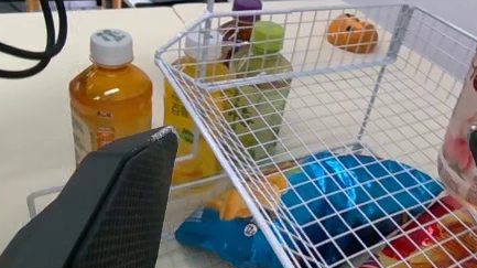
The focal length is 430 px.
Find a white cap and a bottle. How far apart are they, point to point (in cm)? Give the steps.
White cap: pixel (110, 43), depth ≈ 32.4 cm
Bottle: pixel (110, 93), depth ≈ 33.5 cm
Gap in the image plane ≈ 3.8 cm
Depth gap = 33.5 - 32.4 = 1.1 cm
Total distance = √(gap in the image plane² + depth gap²) = √(3.8² + 1.1²) = 4.0 cm
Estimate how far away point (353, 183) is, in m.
0.355
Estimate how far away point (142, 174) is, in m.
0.079
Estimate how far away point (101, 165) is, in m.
0.072
